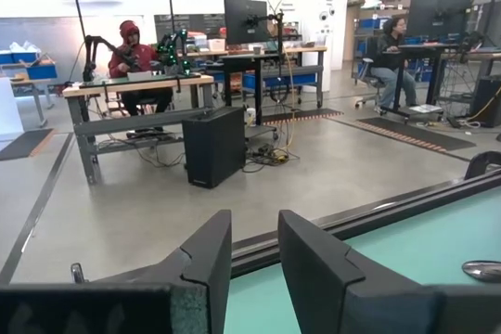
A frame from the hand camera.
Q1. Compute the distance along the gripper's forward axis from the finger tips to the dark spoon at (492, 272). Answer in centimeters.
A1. 16.6 cm.

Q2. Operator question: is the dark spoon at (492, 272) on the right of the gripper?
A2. Yes.

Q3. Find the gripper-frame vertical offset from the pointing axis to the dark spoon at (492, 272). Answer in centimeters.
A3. 15.6 cm down.

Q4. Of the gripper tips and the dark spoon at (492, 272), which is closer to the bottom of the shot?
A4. The dark spoon at (492, 272).

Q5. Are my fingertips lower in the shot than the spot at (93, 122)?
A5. Yes.

